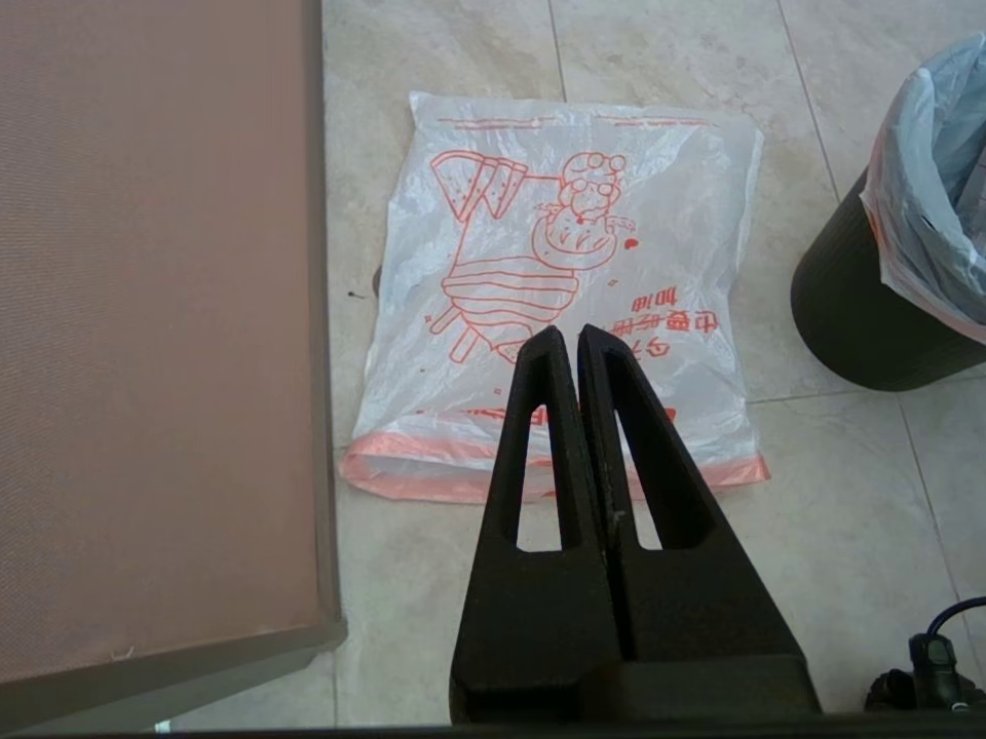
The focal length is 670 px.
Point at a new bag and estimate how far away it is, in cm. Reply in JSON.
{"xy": [557, 256], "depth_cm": 72.4}
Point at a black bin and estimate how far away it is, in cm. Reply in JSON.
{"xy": [871, 328], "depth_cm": 62.8}
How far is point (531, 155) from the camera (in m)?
0.762
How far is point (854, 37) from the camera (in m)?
0.904
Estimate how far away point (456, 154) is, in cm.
76.5
